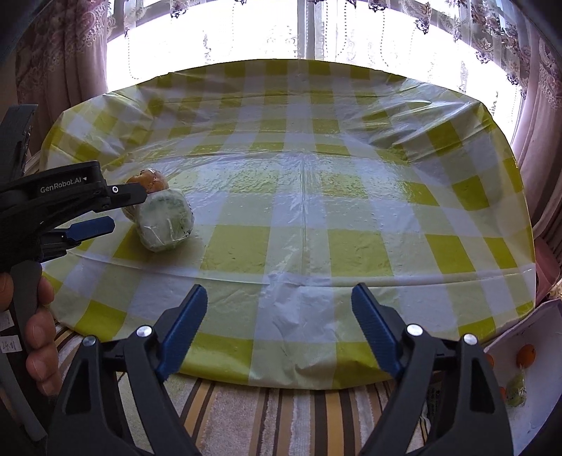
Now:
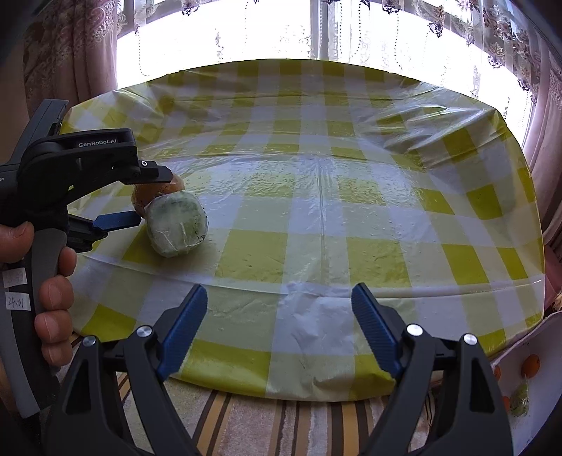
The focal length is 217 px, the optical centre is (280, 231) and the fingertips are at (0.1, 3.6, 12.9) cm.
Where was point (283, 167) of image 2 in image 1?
[268, 164]
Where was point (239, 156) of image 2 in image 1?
[226, 155]
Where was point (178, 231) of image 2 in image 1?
[165, 227]
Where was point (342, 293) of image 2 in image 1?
[323, 283]
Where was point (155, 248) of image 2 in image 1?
[144, 243]
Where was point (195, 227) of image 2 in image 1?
[181, 222]
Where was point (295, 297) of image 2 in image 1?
[276, 287]
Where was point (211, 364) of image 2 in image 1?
[196, 352]
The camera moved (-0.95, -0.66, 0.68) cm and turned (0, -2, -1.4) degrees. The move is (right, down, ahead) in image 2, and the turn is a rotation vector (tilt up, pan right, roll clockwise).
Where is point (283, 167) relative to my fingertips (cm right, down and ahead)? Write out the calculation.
Match in image 1: (268, 164)
Lens distortion: small
Corrected for the turn = (268, 164) rotated by (0, 2, 1.4) degrees = (277, 164)
Parallax in x = 277 - 283 = -6 px, too small to triangulate
Depth by eye ~ 30.0 cm
Right of the camera ~ 0.5 cm
Down from the camera ~ -9.1 cm
From the fingertips = (right, down, depth) - fingertips = (0.5, -9.1, 30.0) - (0.1, 3.6, 12.9) = (0.4, -12.7, 17.1) cm
Would closing now pinch that exact spot? no
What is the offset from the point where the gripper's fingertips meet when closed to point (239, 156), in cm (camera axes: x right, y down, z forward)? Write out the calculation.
Match in image 1: (226, 155)
Lens distortion: small
Corrected for the turn = (226, 155) rotated by (0, 2, 1.4) degrees = (236, 154)
Parallax in x = 236 - 239 = -3 px, too small to triangulate
Depth by eye ~ 33.2 cm
Right of the camera ~ -6.5 cm
Down from the camera ~ -12.1 cm
From the fingertips = (right, down, depth) - fingertips = (-6.5, -12.1, 33.2) - (0.1, 3.6, 12.9) = (-6.6, -15.7, 20.3) cm
Would closing now pinch that exact spot? no
